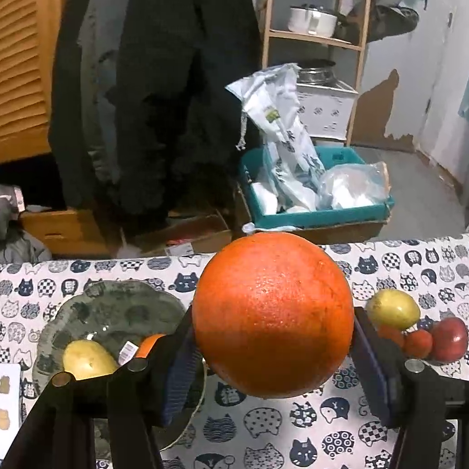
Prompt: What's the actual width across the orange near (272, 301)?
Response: approx. 5.6 centimetres

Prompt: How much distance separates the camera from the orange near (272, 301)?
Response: approx. 8.3 centimetres

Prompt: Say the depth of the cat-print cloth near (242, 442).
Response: approx. 24.4 centimetres

